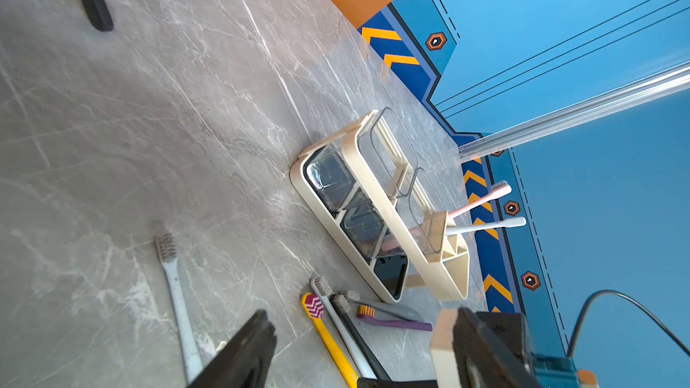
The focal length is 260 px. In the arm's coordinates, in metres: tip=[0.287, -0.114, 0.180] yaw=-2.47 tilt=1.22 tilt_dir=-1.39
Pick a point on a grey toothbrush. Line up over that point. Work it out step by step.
Grey toothbrush: pixel (165, 240)
Where the gripper would land: (177, 326)
Offset right in the picture ≈ -0.024 m
Offset up in the picture ≈ 0.051 m
Picture right, in the arm's axes = (cos(yaw), sin(yaw)) = (cos(-2.47), sin(-2.47)) = (-0.783, -0.622)
Picture up, in the arm's axes = (-sin(yaw), cos(yaw)) = (0.622, -0.783)
Move = offset right × picture right + offset up × picture up = -0.024 × (-0.783, -0.622) + 0.051 × (0.622, -0.783) = (0.051, -0.025) m
Target = tip + move = (0.287, -0.114) + (0.051, -0.025) = (0.338, -0.139) m
Distance to move = √(0.051² + (-0.025)²) = 0.057 m
Already lined up (within 0.02 m)? 0.057 ≥ 0.02, so no
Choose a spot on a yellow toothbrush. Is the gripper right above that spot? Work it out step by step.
Yellow toothbrush: pixel (311, 301)
Where the gripper would land: (177, 326)
Offset right in the picture ≈ 0.105 m
Offset up in the picture ≈ 0.021 m
Picture right, in the arm's axes = (cos(yaw), sin(yaw)) = (cos(-2.47), sin(-2.47)) = (-0.783, -0.622)
Picture up, in the arm's axes = (-sin(yaw), cos(yaw)) = (0.622, -0.783)
Move = offset right × picture right + offset up × picture up = 0.105 × (-0.783, -0.622) + 0.021 × (0.622, -0.783) = (-0.069, -0.082) m
Target = tip + move = (0.287, -0.114) + (-0.069, -0.082) = (0.218, -0.196) m
Distance to move = √((-0.069)² + (-0.082)²) = 0.107 m
Lined up (within 0.02 m)? 0.107 ≥ 0.02, so no
